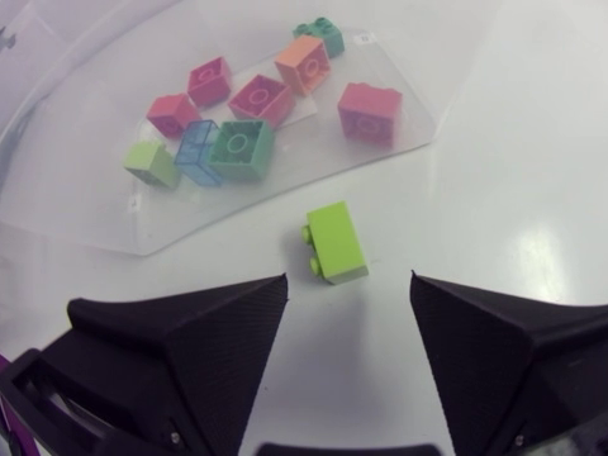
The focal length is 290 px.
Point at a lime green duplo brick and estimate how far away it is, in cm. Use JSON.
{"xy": [338, 261], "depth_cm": 12.1}
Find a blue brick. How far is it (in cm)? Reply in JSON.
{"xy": [200, 134], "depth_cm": 16.0}
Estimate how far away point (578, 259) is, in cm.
13.3
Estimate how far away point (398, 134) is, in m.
0.173
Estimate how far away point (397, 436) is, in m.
0.114
